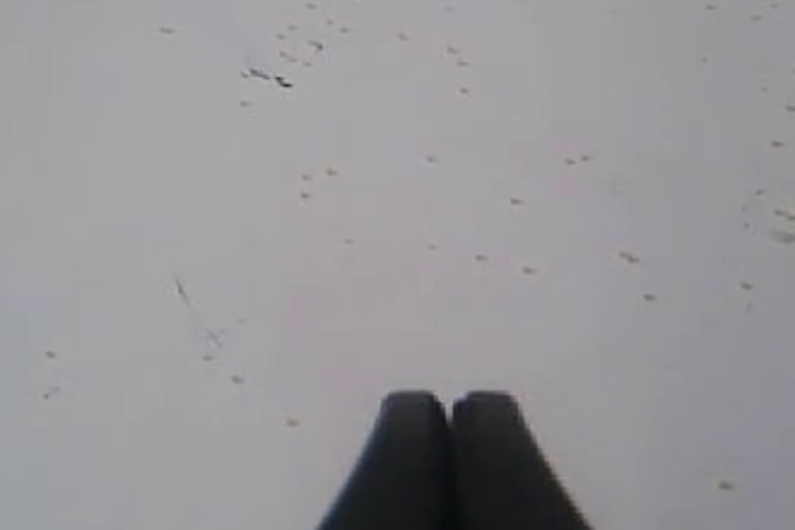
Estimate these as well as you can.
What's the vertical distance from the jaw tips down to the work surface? Approximately 11.8 cm.
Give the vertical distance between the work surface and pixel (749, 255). Approximately 0.0 cm.
